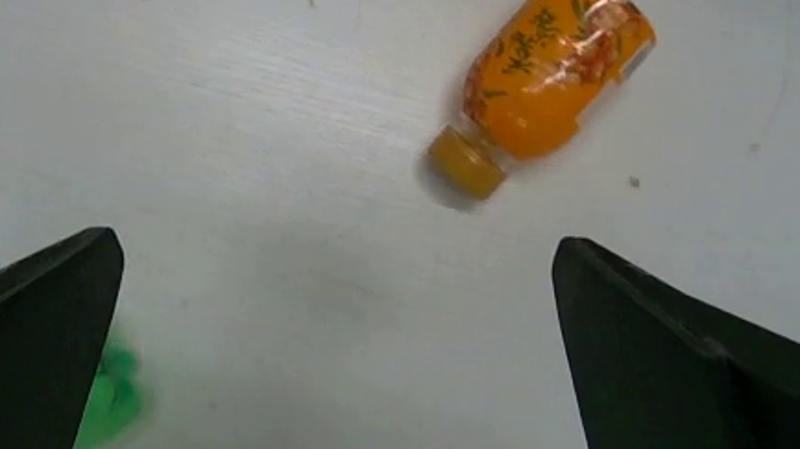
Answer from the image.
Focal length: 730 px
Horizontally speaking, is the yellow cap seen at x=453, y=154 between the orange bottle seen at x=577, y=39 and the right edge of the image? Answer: no
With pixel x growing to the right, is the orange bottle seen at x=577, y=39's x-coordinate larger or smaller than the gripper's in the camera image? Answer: larger
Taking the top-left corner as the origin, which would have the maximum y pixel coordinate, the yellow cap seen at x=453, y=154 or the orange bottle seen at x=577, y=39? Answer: the yellow cap
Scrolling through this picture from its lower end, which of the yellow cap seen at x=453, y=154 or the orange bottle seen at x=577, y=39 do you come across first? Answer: the yellow cap
